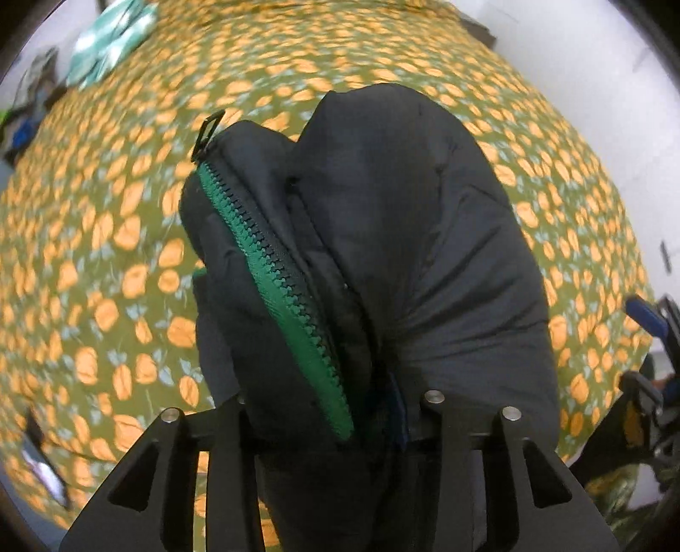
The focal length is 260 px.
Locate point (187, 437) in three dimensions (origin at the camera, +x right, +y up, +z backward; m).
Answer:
(-0.050, -0.053, -0.066)

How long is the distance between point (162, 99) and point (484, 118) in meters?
0.71

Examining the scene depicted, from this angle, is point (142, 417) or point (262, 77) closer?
point (142, 417)

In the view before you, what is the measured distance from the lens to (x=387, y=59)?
46.9 centimetres

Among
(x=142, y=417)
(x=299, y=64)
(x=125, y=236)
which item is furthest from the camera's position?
(x=299, y=64)

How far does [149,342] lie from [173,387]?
61 millimetres

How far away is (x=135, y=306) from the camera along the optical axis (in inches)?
10.17

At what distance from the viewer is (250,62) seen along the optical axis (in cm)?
43.1

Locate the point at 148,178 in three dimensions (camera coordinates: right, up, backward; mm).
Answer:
(-295, 158, -312)

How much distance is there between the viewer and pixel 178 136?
0.34 meters

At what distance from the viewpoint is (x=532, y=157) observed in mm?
400

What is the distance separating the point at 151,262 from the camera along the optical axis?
0.910 ft

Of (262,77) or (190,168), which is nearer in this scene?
(190,168)

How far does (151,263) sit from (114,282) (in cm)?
7.0

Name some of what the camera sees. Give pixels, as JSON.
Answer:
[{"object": "green zipper", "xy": [276, 280]}, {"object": "jacket", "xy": [404, 238]}]

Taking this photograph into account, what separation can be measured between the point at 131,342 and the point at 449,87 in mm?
754

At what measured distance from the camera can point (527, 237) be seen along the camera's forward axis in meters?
0.34

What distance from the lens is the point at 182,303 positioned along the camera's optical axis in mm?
268
